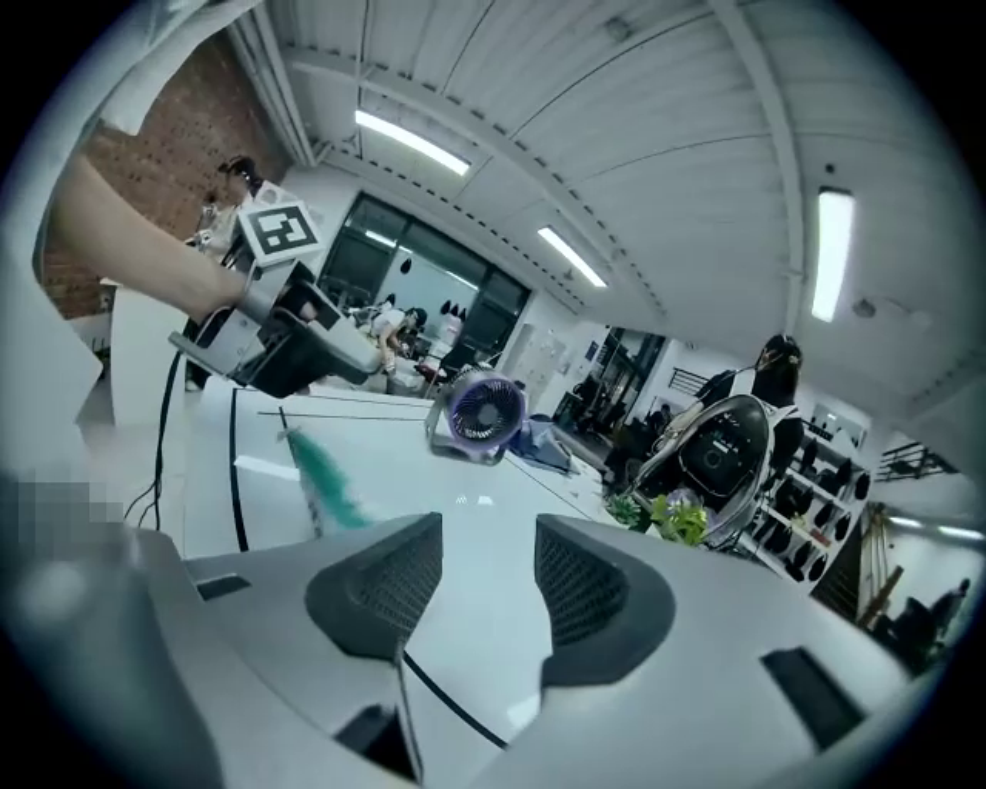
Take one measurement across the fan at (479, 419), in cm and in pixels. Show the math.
Physical span ~ 16.3 cm
Opposite edges: (436, 398), (512, 435)
Span in the image = sqrt((512 - 436)**2 + (435 - 398)**2) = 85 px
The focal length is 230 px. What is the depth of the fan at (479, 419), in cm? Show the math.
Depth = focal length * physical span / span in the image = 230 * 16.3 / 85 = 44.1 cm
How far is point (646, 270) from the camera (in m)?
2.360
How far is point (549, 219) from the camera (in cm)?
241.3
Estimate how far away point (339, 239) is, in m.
2.858
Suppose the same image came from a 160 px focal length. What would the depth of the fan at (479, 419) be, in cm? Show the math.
Depth = focal length * physical span / span in the image = 160 * 16.3 / 85 = 30.7 cm
